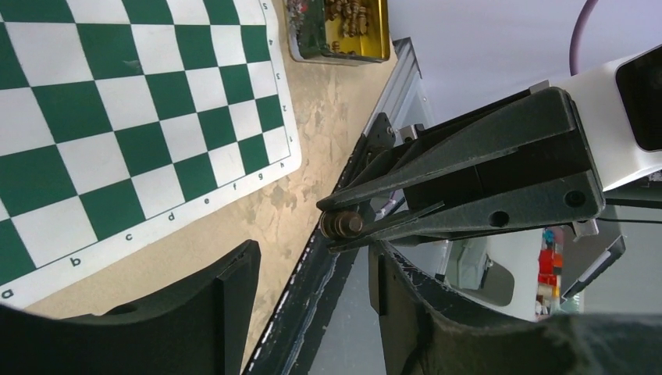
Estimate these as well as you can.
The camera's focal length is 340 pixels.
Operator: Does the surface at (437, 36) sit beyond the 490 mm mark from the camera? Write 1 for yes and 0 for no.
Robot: 1
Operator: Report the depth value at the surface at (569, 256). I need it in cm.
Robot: 75.4
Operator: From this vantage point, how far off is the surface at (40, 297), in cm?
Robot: 22.1
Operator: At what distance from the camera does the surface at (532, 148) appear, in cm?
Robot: 16.5
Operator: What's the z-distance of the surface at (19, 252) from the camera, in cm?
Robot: 21.2
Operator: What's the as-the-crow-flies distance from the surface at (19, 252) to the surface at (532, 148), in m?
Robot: 0.309
